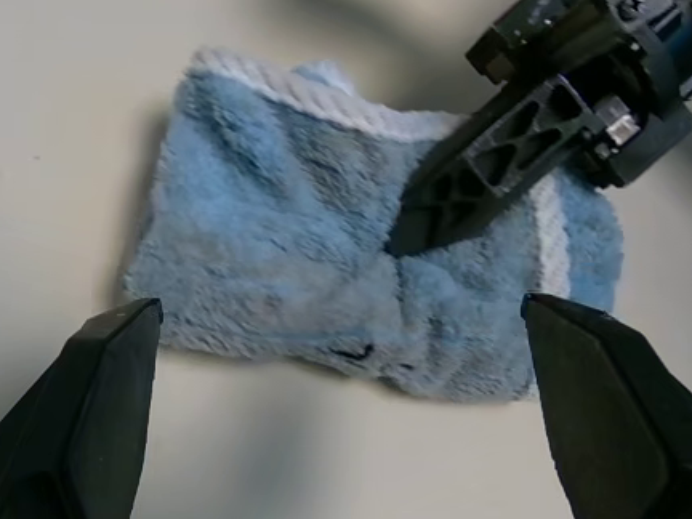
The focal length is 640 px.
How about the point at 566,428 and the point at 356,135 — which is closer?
the point at 566,428

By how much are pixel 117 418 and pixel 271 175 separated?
0.402ft

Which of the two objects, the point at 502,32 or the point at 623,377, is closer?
the point at 623,377

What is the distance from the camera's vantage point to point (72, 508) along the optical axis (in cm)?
7.7

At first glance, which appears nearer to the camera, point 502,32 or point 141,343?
point 141,343

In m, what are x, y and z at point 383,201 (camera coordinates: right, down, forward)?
(0.012, -0.020, 0.218)

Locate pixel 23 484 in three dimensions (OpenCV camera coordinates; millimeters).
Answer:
(-39, 27, 72)

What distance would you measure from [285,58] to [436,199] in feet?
0.429

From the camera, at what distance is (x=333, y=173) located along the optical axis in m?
0.214

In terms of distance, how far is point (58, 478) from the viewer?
2.92 inches

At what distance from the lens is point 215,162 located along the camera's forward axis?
20.4 centimetres

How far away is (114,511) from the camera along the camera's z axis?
91mm

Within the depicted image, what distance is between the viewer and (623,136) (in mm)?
227

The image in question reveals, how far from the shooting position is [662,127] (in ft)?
0.757

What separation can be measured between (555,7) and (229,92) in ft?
0.375

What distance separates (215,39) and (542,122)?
158 millimetres

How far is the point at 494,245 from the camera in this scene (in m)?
0.232

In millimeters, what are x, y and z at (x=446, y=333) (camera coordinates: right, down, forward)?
(35, 26, 224)

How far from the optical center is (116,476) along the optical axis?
0.093 meters

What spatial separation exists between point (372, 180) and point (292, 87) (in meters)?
0.041

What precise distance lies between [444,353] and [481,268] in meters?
0.033
